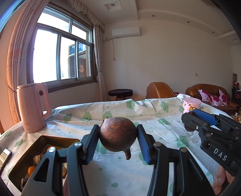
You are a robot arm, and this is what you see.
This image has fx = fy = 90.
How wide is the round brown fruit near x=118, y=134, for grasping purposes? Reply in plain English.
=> roughly 1.7 inches
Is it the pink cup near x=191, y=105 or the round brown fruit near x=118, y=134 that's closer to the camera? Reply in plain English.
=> Looks like the round brown fruit.
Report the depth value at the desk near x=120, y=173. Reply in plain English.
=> Close to 6.0 inches.
